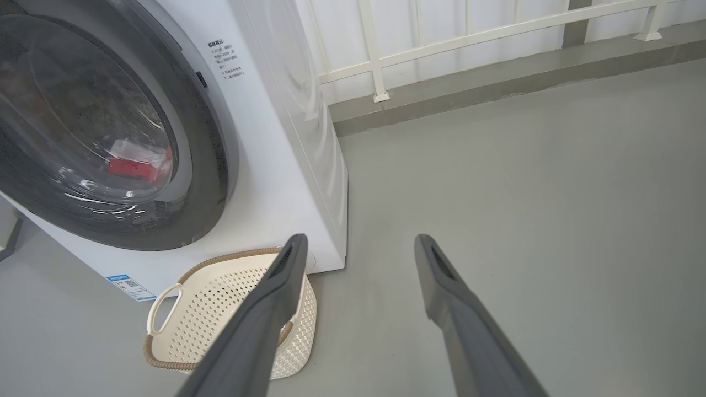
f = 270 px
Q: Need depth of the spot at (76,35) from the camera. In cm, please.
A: Approx. 31.2 cm
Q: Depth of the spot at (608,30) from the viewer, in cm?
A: Approx. 103.4 cm
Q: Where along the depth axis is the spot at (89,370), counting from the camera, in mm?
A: Approx. 606 mm
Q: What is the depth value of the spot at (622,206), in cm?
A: Approx. 54.3 cm
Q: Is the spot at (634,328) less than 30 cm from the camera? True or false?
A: False
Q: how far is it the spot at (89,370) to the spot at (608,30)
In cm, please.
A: Approx. 203.5 cm
